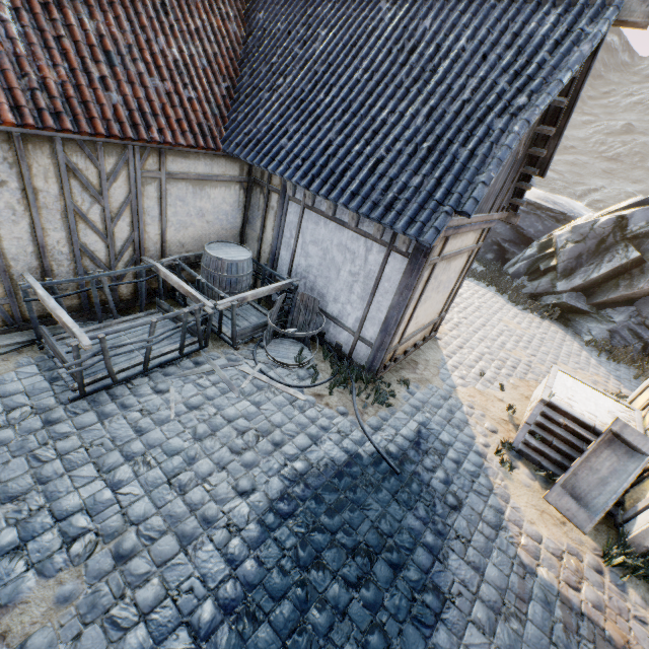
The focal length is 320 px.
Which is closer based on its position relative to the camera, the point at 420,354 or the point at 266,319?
the point at 266,319

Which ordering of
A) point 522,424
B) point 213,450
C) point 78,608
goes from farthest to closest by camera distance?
point 522,424 > point 213,450 > point 78,608

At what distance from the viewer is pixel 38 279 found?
4.90m

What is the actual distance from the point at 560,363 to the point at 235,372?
27.9 feet

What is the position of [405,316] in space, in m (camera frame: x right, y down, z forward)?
(1.40, -0.13, 5.64)

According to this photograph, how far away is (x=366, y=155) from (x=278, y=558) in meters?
5.11

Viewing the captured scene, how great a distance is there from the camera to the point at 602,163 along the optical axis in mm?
46500

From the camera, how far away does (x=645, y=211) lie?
10.5 meters

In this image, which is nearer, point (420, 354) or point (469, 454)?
point (469, 454)

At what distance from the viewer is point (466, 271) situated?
730 cm

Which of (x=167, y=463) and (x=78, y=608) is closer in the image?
(x=78, y=608)

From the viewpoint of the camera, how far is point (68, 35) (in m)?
4.43

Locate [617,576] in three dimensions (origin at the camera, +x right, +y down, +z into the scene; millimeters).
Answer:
(3765, 3243, 4176)

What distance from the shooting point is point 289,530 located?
12.0 feet

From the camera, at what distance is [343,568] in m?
3.49

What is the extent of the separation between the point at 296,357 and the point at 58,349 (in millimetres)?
3478

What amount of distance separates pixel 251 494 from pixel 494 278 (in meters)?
12.6

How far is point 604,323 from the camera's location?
34.5 feet

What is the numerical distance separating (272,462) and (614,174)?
60771mm

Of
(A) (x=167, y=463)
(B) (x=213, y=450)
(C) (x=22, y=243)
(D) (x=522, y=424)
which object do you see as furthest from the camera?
(D) (x=522, y=424)

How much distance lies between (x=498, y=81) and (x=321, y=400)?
17.0ft

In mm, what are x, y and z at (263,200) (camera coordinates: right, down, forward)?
(-1285, -2602, 6797)

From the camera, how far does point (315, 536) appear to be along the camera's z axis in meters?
3.69
